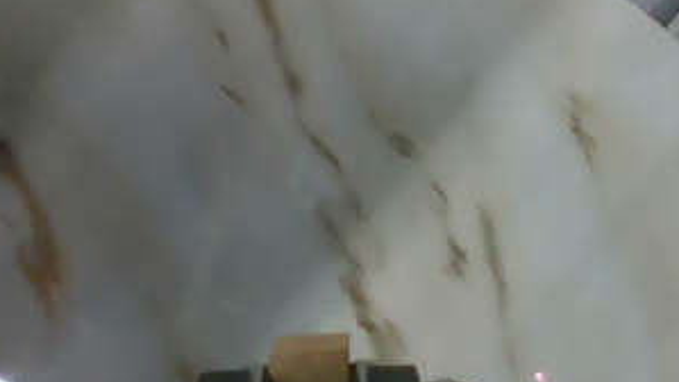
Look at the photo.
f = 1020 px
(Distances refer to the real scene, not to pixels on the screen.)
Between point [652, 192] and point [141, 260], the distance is 23 cm.
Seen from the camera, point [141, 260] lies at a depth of 47 cm.
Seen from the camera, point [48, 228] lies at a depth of 47 cm.
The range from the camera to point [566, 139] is 45 cm.
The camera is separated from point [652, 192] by 45 cm.
